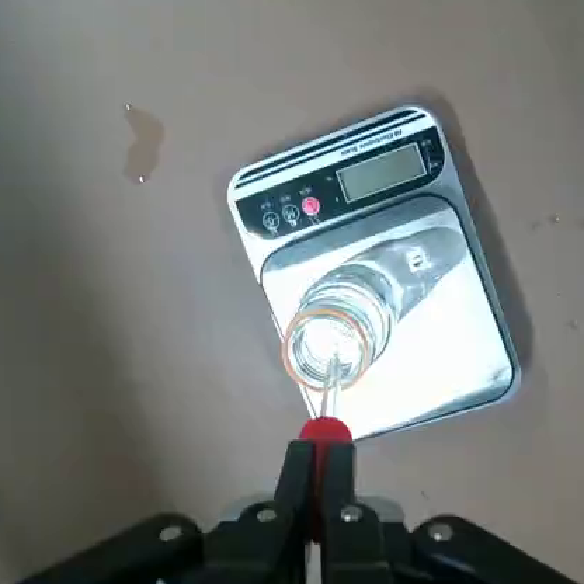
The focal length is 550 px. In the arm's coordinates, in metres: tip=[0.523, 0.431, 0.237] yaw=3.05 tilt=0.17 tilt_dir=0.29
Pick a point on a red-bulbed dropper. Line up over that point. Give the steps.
Red-bulbed dropper: pixel (324, 430)
Going straight down, the gripper lands at: (373, 347)
Error right in the picture ≈ -0.002 m
Error up in the picture ≈ 0.009 m (measured parallel to the ground, though from here the point appears below the landing spot)
Picture right, in the arm's axes = (cos(yaw), sin(yaw)) = (cos(3.05), sin(3.05)) = (-0.996, 0.091)
Picture up, in the arm's axes = (-sin(yaw), cos(yaw)) = (-0.091, -0.996)
Move = error right · picture right + error up · picture up = -0.002 · (-0.996, 0.091) + 0.009 · (-0.091, -0.996) = (0.001, -0.009) m
New position = tip + move = (0.523, 0.431) + (0.001, -0.009) = (0.524, 0.422) m
Distance to move = √(0.001² + (-0.009)²) = 0.009 m
Lined up before the move (within 0.02 m)? 0.009 < 0.02, so yes
